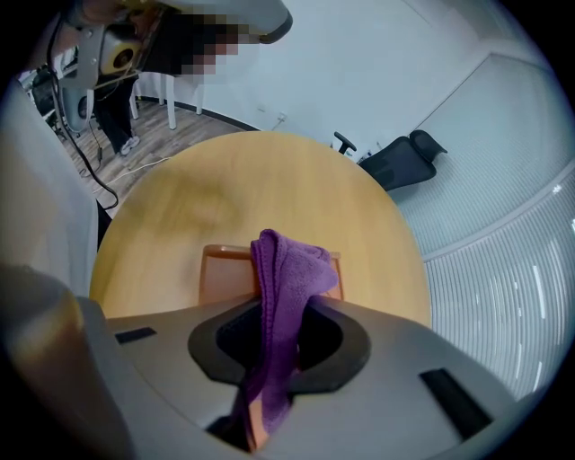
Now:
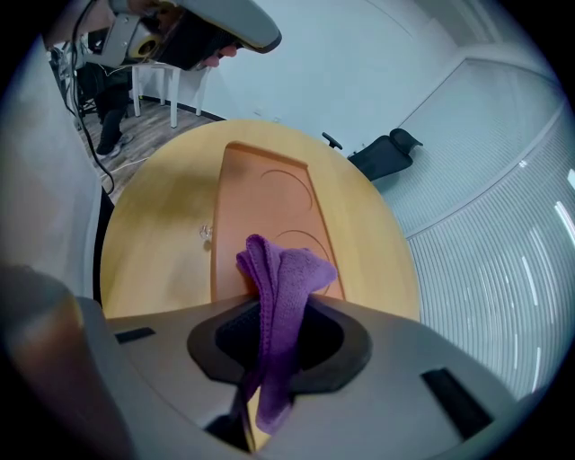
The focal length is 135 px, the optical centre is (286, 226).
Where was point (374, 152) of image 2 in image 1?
[391, 155]
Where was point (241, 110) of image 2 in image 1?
[244, 107]
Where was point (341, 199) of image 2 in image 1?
[362, 243]
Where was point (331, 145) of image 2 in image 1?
[343, 149]
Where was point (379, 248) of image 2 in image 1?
[398, 298]
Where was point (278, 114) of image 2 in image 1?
[284, 111]
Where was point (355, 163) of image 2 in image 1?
[369, 169]
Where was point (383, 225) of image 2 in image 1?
[403, 262]
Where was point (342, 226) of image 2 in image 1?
[361, 290]
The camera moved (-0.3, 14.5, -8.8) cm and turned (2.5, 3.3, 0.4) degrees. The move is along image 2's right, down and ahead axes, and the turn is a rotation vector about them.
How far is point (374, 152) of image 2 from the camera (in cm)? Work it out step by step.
Match in image 1: (391, 155)
Lens distortion: too large to triangulate
Estimated depth ≈ 101.9 cm
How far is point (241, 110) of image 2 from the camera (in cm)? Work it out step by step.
Match in image 1: (244, 107)
Lens distortion: too large to triangulate
Estimated depth ≈ 142.4 cm
